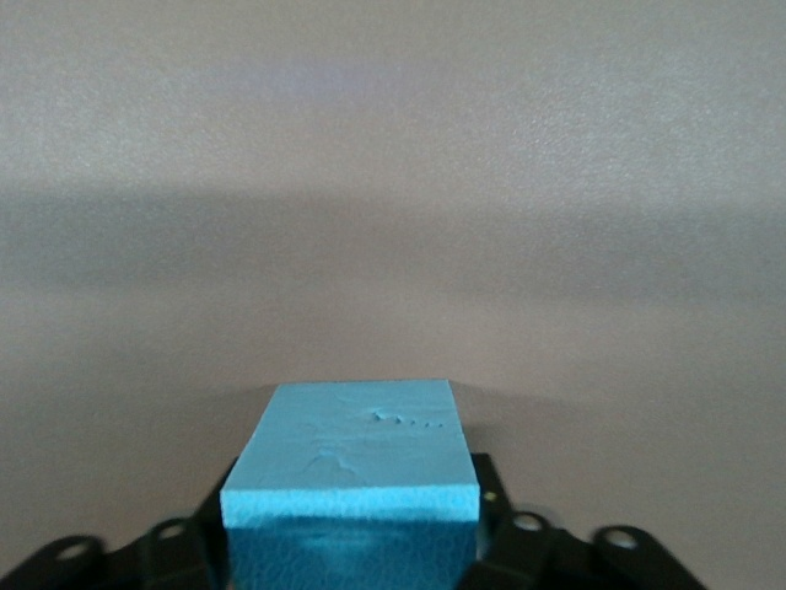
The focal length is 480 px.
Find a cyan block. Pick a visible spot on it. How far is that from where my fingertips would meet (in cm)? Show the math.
Where the fingertips would meet: at (364, 470), depth ~ 16.4 cm
Cyan block: at (350, 492), depth ~ 10.9 cm
Ahead = object depth - fingertip depth = 10.9 - 16.4 = -5.5 cm
Right of the fingertips ~ 0.0 cm
Down from the fingertips ~ -1.5 cm
Distance = sqrt(ahead**2 + right**2 + down**2) = sqrt((-5.5)**2 + 0.0**2 + (-1.5)**2) = 5.7 cm
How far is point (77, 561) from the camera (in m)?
0.098
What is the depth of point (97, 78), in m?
0.145
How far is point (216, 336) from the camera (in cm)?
16.3
